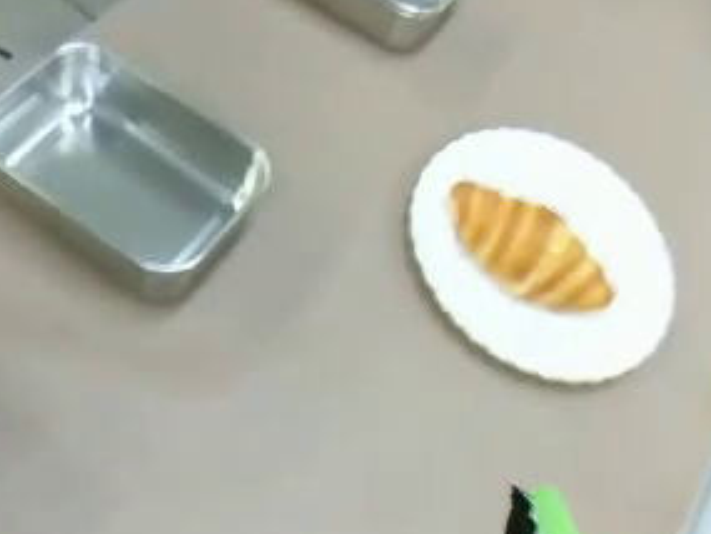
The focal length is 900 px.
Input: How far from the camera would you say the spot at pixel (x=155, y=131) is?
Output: 63.1 cm
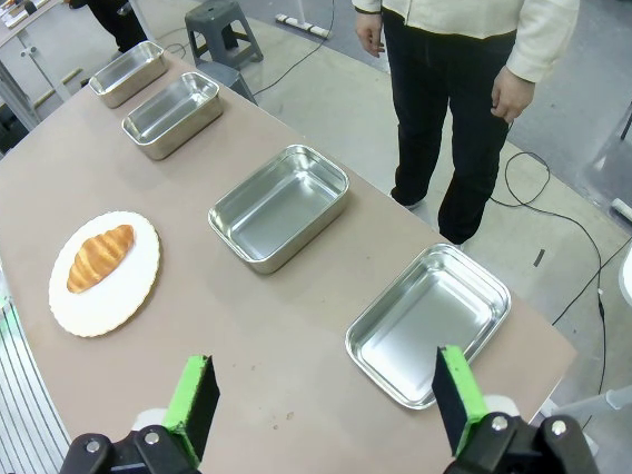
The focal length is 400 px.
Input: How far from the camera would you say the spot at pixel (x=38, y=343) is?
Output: 54.4 cm
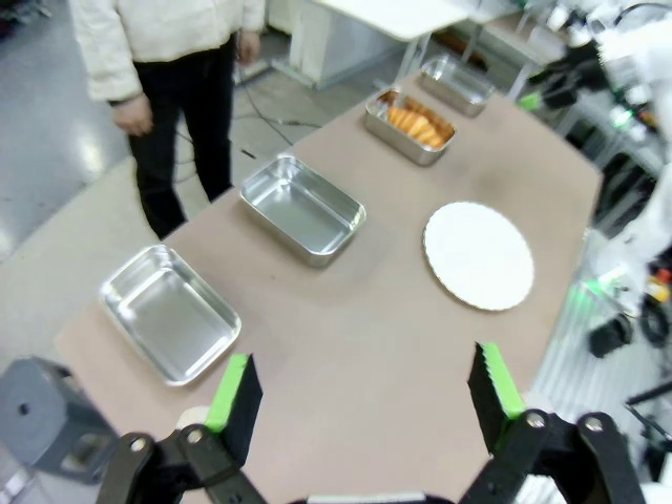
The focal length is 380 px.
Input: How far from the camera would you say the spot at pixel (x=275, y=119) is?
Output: 202.5 cm
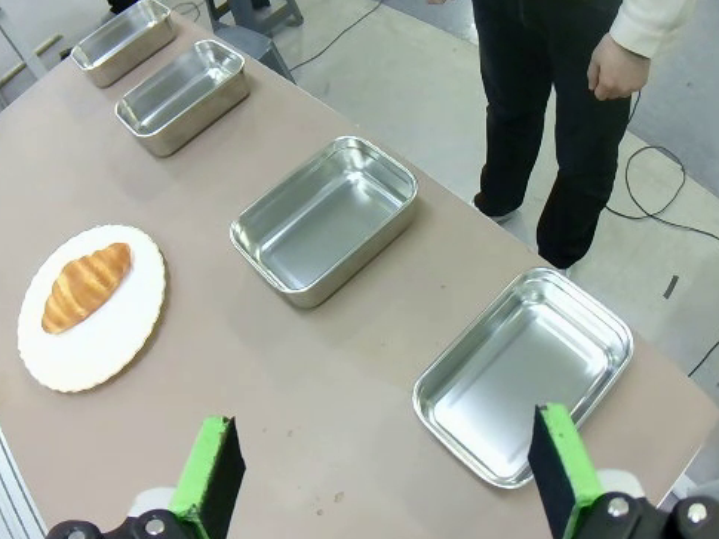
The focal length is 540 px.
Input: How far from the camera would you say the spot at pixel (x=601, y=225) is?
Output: 154.1 cm
